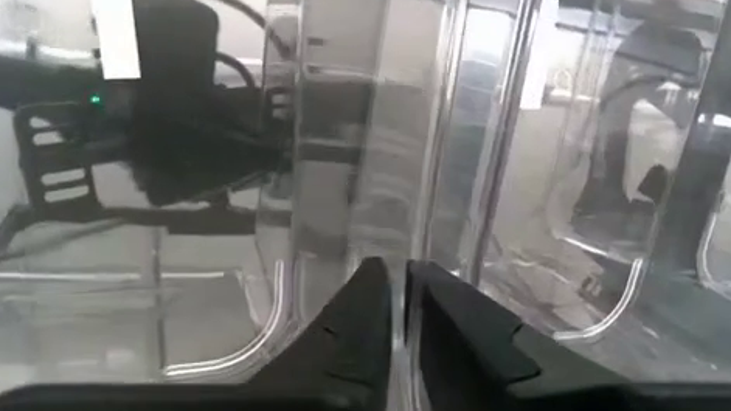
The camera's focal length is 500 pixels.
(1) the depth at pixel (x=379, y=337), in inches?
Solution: 2.8 in
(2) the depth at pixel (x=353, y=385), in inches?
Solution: 2.3 in
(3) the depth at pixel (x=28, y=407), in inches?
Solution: 1.3 in
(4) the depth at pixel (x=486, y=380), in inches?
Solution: 2.5 in
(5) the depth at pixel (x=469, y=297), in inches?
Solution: 3.4 in
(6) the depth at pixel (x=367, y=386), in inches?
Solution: 2.4 in
